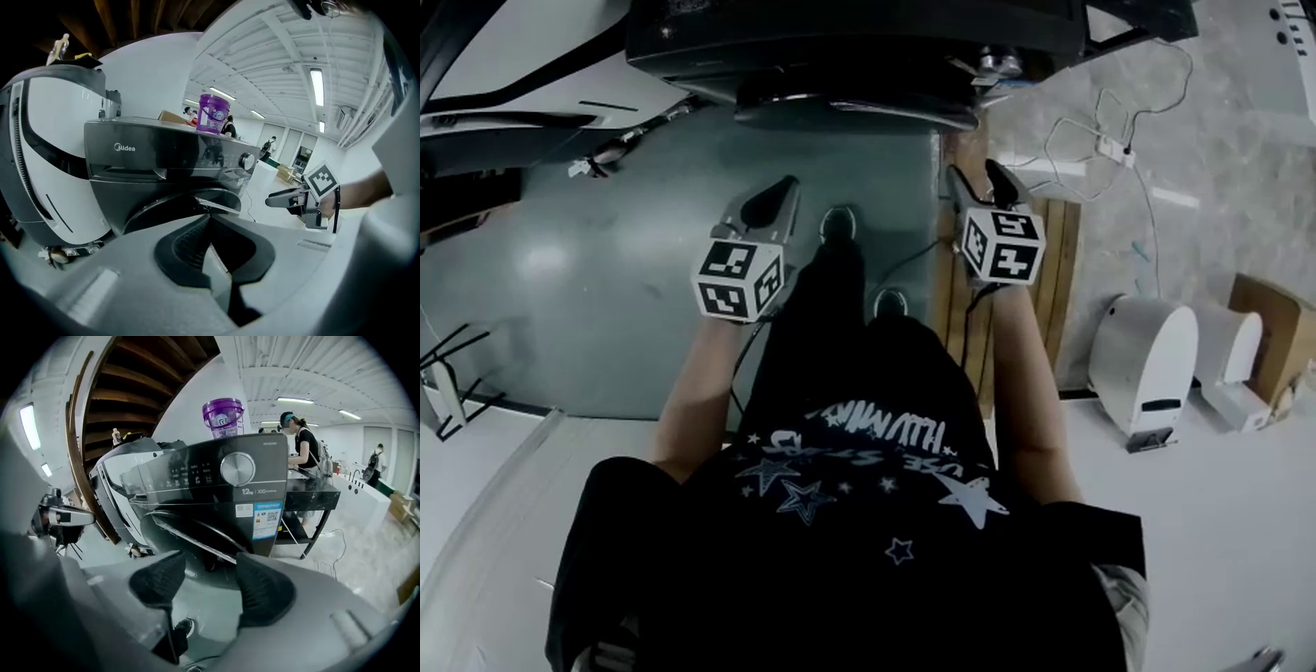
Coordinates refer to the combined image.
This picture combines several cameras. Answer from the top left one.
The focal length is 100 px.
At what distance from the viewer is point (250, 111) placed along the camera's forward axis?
4.733 m

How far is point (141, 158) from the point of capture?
0.631 feet

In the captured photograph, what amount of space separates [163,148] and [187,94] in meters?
5.755

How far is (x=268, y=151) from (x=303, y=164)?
2750 millimetres

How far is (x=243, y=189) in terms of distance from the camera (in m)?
0.470

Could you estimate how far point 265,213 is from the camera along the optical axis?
180.2 cm

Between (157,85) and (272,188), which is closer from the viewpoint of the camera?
(157,85)

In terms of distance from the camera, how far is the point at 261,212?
71.34 inches

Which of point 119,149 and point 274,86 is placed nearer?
point 119,149

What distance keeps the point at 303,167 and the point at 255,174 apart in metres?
3.818

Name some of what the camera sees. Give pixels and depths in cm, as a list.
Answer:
- purple plastic tub [214,113]: 43.3 cm

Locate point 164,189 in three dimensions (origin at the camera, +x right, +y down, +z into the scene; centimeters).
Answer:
(-12.0, 5.8, 24.6)

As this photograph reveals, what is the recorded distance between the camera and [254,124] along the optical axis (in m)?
5.545

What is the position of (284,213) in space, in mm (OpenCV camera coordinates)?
(1783, 1115, 1928)

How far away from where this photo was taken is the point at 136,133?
0.169 meters

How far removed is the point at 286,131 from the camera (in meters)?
4.516

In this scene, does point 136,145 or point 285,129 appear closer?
point 136,145

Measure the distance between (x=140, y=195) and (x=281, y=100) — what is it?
435.8cm
